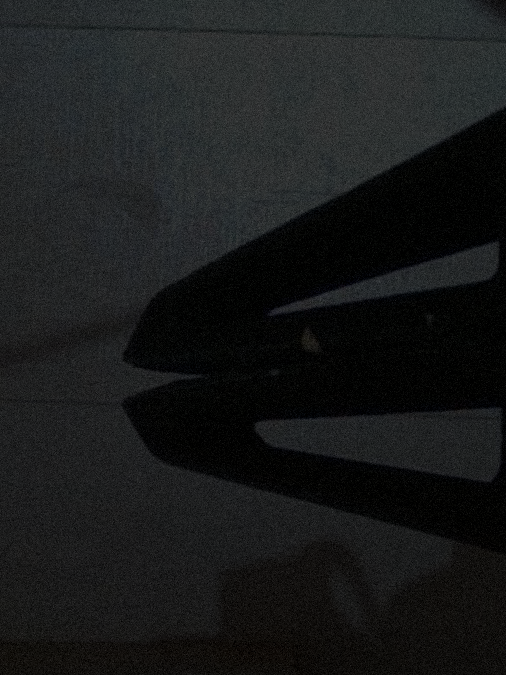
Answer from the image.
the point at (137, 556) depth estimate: 61.0 cm.
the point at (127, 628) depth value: 60.7 cm.
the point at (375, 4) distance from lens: 64.2 cm.
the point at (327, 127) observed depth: 63.3 cm.
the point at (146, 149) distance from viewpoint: 62.9 cm.
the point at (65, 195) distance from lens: 62.6 cm.
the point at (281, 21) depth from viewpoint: 63.9 cm.
